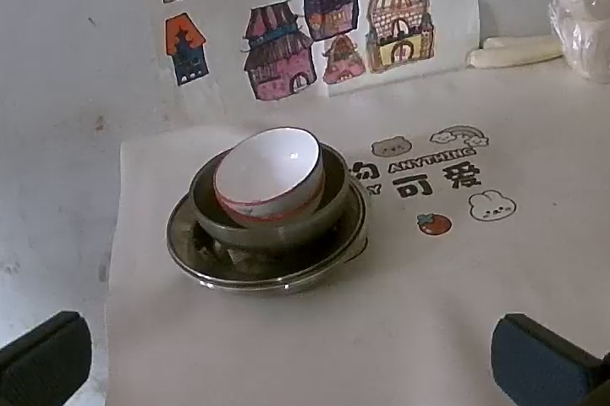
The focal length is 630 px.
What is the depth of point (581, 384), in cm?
9.2
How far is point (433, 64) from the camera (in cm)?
75.3
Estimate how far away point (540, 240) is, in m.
0.483
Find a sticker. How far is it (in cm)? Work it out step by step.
Pixel: (187, 54)
Edges: (175, 17), (197, 79)
Span in pixels = √((197 - 175)² + (79 - 17)²) = 66 px
Real span ≈ 7.7 cm
Depth = focal length · real span / span in pixels = 630 · 7.7 / 66 = 73.5 cm
